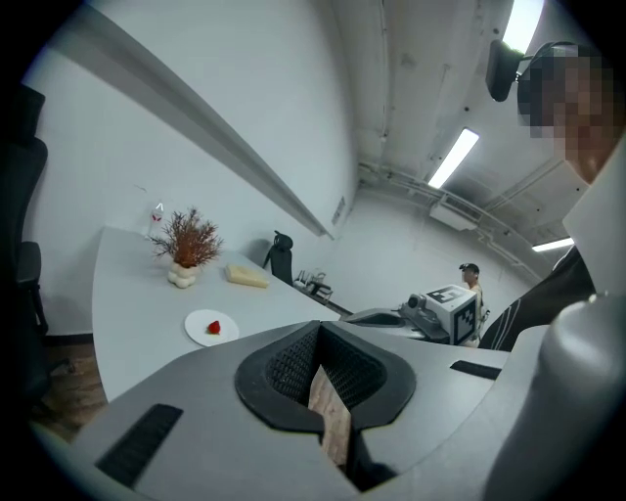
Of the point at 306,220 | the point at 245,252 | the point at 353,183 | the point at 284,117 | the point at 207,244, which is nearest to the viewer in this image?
the point at 207,244

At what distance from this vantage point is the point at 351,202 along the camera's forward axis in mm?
3308

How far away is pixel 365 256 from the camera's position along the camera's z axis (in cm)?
310.8

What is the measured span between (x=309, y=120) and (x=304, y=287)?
2.209m

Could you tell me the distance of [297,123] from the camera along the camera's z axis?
0.975 m

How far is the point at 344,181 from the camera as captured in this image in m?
2.410

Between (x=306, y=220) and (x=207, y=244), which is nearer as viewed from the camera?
(x=207, y=244)

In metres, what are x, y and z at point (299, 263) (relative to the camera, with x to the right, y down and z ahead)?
(-0.281, 0.241, 2.546)

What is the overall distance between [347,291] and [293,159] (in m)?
2.712

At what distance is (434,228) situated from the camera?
2.723m

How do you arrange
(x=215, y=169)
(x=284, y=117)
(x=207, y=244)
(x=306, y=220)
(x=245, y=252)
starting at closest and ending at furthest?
(x=207, y=244)
(x=215, y=169)
(x=284, y=117)
(x=245, y=252)
(x=306, y=220)

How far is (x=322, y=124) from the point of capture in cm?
123.0

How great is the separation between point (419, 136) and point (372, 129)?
2.318 ft

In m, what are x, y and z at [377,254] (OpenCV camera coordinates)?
(1.311, 0.108, 3.037)

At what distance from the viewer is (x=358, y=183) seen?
3.218 meters

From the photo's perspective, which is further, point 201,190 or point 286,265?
point 286,265

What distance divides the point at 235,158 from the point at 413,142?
2451 millimetres

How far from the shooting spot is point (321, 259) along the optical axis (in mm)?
3241

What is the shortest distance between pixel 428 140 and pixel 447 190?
3.230 ft

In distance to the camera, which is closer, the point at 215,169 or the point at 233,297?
the point at 233,297

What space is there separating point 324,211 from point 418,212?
7.511 feet

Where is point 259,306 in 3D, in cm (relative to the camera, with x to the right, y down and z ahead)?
(-24.1, 24.4, 58.8)

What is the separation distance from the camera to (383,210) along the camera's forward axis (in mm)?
3134
